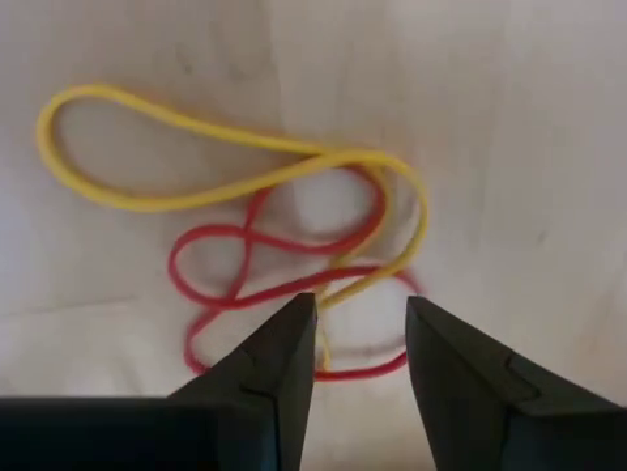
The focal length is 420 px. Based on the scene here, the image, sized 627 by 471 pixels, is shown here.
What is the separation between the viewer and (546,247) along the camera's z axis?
119mm

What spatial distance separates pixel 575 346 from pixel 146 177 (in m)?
0.146

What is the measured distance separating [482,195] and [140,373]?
115 mm

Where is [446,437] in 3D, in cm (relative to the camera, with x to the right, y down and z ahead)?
(2.5, 3.8, 7.9)

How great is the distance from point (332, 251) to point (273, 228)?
1.7 cm

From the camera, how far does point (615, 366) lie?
0.499 ft

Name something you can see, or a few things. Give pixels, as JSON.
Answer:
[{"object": "yellow band", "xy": [230, 165]}, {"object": "red band", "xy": [281, 291]}]

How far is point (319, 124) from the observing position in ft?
0.311

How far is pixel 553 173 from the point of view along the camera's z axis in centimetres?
10.5

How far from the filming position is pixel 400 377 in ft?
0.477

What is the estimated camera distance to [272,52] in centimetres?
8.6

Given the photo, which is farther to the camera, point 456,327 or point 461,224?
point 461,224

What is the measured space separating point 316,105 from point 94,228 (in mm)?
62

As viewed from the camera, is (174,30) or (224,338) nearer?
(174,30)

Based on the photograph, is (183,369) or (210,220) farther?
(183,369)

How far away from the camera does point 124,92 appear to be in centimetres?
8.8

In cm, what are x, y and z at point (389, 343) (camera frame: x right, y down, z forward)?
(2.5, 3.5, 13.6)

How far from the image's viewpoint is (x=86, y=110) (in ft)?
0.293
